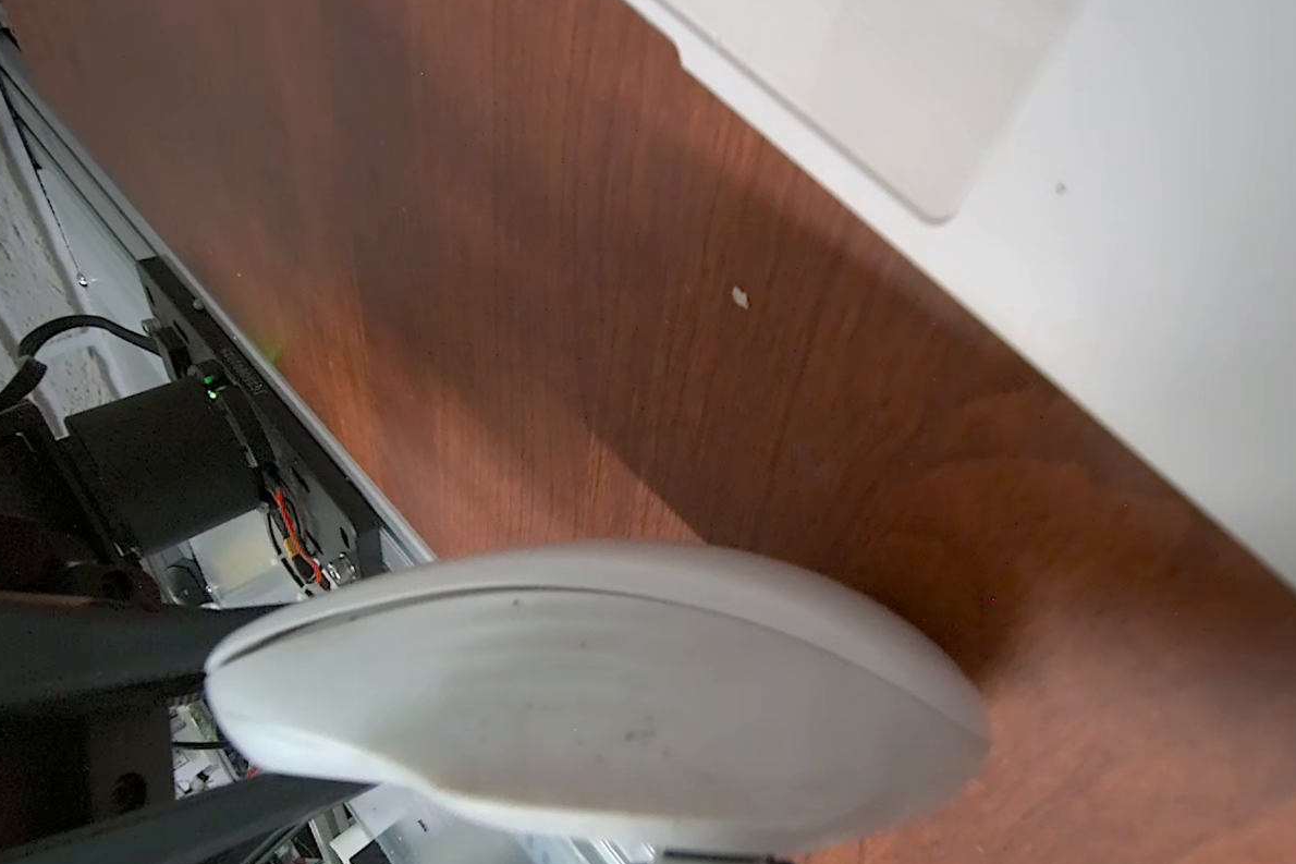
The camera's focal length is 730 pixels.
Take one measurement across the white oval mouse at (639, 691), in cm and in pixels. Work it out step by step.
Physical size ≈ 10.3 cm
Edges: (222, 641), (986, 733)
Size in pixels = √((986 − 222)² + (733 − 641)²) = 770 px
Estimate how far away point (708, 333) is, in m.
0.127
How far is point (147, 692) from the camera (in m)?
0.114
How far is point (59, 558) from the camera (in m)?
0.156
